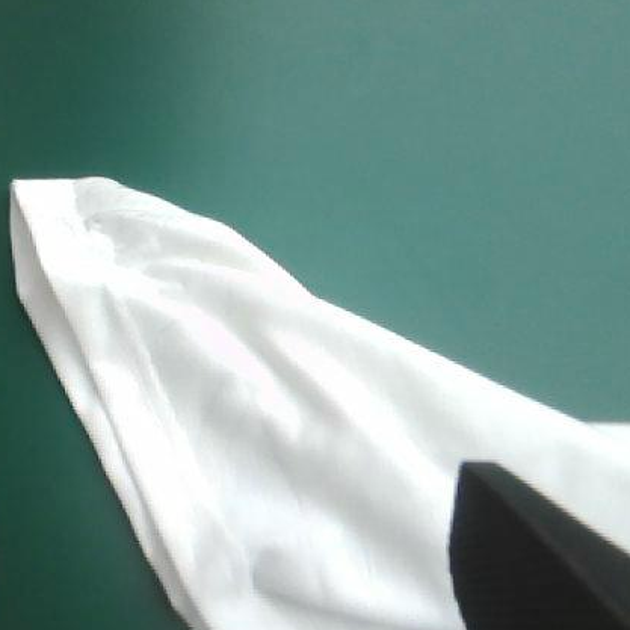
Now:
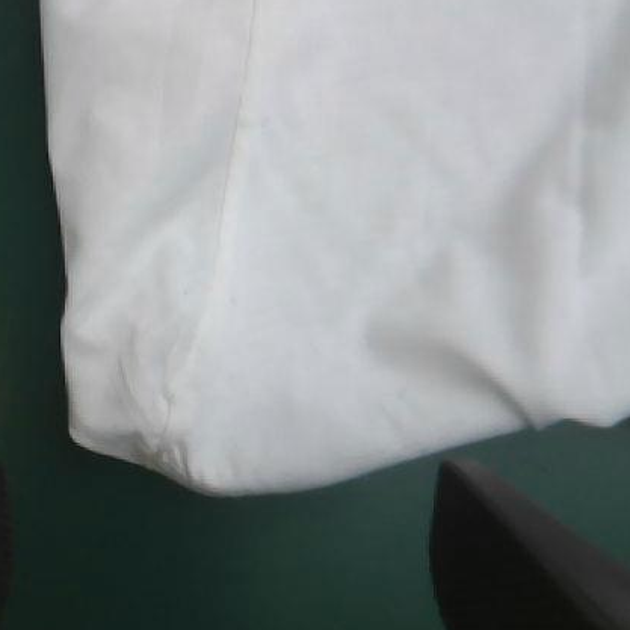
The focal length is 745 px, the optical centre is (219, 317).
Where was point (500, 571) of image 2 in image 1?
on the gripper
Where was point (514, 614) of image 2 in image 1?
on the gripper
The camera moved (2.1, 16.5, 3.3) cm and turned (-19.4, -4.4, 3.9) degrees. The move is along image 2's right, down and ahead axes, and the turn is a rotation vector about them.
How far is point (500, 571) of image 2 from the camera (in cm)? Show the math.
In image 1: it moves with the camera, so can't triangulate
Estimated depth: about 9.5 cm
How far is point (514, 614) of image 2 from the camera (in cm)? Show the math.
In image 1: it moves with the camera, so can't triangulate
Estimated depth: about 9.2 cm
